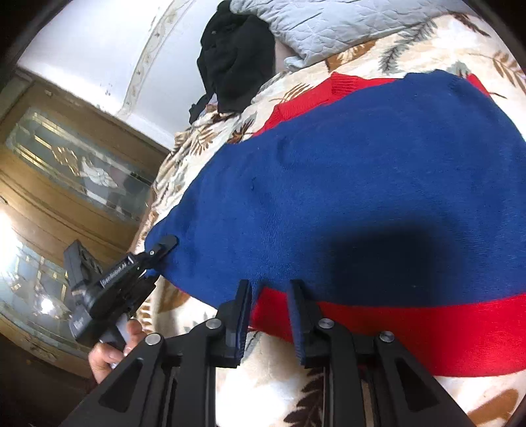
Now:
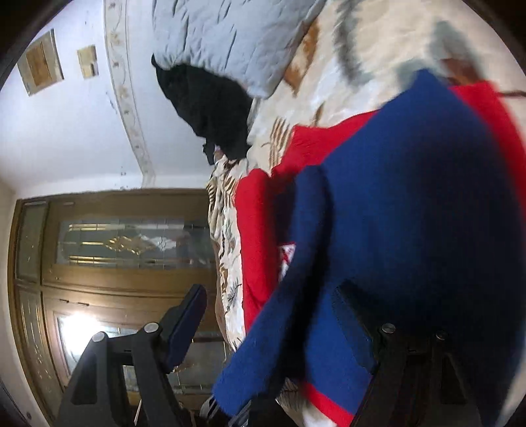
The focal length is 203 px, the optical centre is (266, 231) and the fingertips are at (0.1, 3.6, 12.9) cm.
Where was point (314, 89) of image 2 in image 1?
[350, 71]
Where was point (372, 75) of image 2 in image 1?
[403, 71]
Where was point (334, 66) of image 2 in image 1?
[376, 63]
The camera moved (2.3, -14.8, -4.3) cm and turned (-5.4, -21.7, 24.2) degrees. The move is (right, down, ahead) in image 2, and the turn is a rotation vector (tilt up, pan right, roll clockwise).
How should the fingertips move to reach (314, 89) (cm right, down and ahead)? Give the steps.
In image 1: (350, 71)
Lens distortion: too large to triangulate
Depth ≈ 19.7 cm
Right of the camera ≈ 5.8 cm
Down from the camera ≈ -17.3 cm
Offset = (right, down, depth) - fingertips = (5.8, -17.3, 19.7) - (0.1, 3.6, 12.9) = (5.7, -20.9, 6.8) cm
Would the fingertips close on that exact spot? no
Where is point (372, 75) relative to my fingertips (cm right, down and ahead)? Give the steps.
In image 1: (403, 71)
Lens distortion: too large to triangulate
Depth ≈ 11.4 cm
Right of the camera ≈ 8.9 cm
Down from the camera ≈ -13.2 cm
Offset = (right, down, depth) - fingertips = (8.9, -13.2, 11.4) - (0.1, 3.6, 12.9) = (8.8, -16.8, -1.5) cm
Would the fingertips close on that exact spot? no
